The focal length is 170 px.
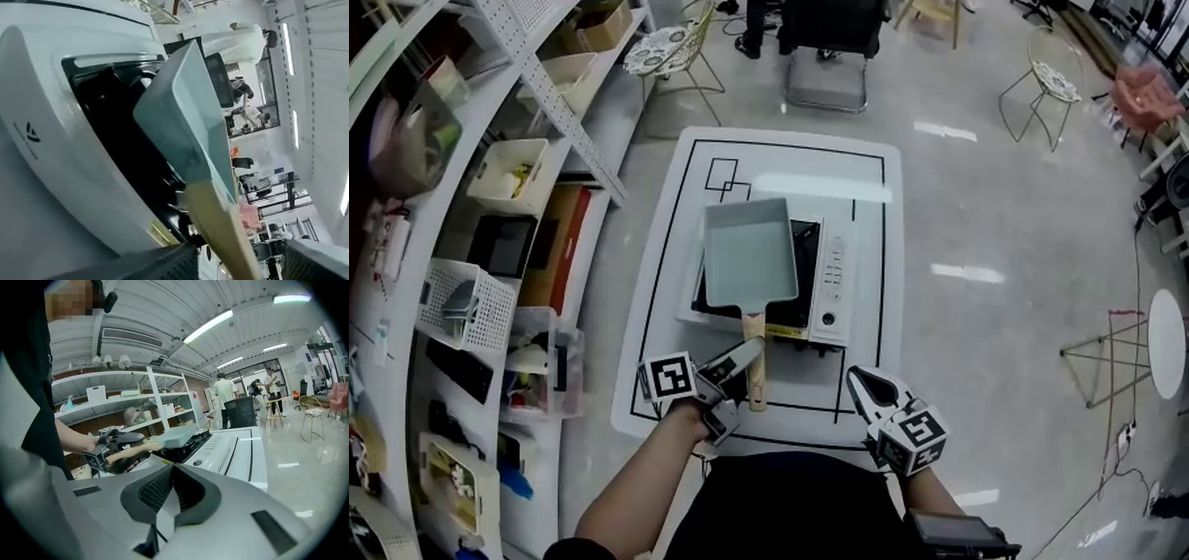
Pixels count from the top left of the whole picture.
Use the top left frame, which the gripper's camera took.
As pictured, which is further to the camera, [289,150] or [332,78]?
[289,150]

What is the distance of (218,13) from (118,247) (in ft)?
17.402

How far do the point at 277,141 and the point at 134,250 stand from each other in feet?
15.279

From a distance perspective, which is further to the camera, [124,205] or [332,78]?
[332,78]

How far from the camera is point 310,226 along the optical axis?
304.1cm

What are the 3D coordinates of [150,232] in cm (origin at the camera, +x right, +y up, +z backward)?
(-2.6, -8.3, -14.7)

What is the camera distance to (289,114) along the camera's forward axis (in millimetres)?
3661

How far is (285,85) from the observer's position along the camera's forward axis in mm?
3558

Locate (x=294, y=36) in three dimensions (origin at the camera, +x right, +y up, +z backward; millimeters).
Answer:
(2528, 2627, -3010)

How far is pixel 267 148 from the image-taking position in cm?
401.5

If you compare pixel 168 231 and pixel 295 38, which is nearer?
pixel 168 231

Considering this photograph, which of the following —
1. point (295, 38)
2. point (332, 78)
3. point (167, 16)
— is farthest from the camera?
point (295, 38)

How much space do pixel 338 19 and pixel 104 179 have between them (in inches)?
136.02

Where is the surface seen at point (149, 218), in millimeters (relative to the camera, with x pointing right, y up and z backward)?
(-27, -71, -154)

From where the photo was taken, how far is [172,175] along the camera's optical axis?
0.201m

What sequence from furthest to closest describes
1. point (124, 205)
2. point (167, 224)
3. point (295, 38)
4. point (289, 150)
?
point (289, 150) > point (295, 38) > point (167, 224) > point (124, 205)

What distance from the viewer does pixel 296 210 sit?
11.446ft

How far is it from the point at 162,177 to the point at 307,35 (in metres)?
4.331

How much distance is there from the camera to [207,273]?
7.61 inches

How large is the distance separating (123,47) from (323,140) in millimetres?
4412

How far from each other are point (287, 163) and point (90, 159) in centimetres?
496.5

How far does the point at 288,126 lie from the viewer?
3728 millimetres

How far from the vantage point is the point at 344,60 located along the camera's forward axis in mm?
1663
